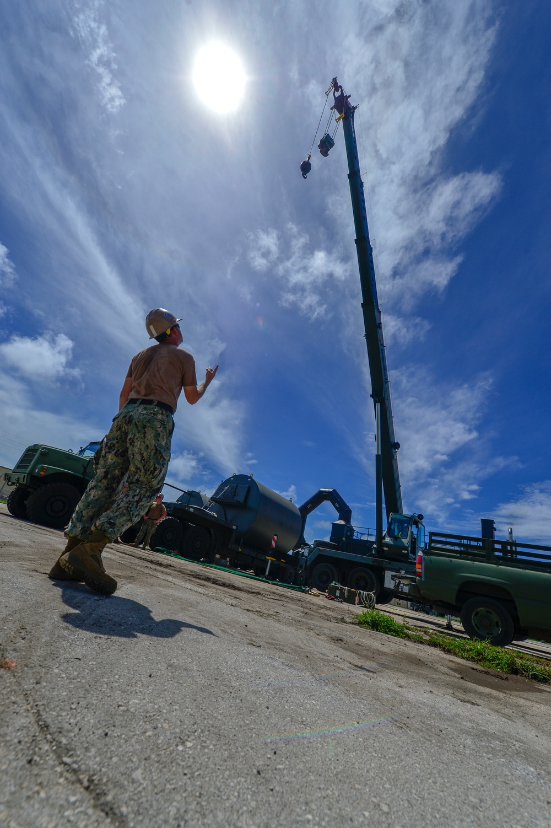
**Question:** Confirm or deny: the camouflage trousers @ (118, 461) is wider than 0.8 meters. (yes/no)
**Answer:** No

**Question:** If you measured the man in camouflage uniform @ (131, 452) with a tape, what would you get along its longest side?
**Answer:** Around 1.82 meters

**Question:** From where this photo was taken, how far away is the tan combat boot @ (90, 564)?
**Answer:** Around 2.54 meters

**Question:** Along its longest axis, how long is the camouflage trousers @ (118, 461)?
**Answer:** Around 0.97 meters

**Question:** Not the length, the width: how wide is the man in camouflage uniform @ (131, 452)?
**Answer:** Around 0.45 meters

